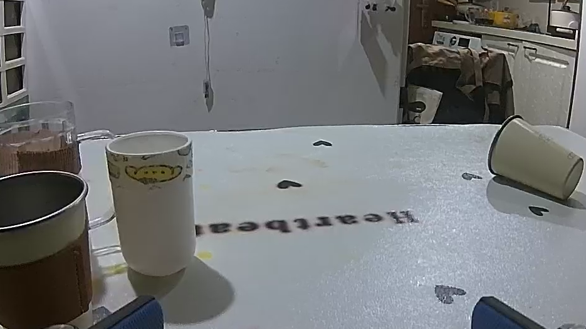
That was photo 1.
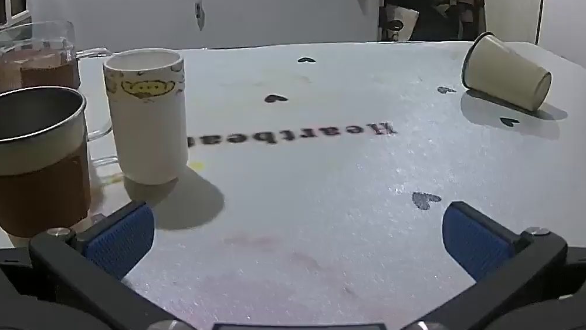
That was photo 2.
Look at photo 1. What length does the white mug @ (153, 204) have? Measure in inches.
4.5
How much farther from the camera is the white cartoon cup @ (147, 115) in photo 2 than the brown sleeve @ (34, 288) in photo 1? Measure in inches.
4.2
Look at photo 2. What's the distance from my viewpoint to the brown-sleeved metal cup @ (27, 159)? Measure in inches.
7.8
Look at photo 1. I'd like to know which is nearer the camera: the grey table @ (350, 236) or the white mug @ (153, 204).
white mug
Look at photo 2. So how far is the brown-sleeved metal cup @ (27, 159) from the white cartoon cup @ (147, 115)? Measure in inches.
4.9
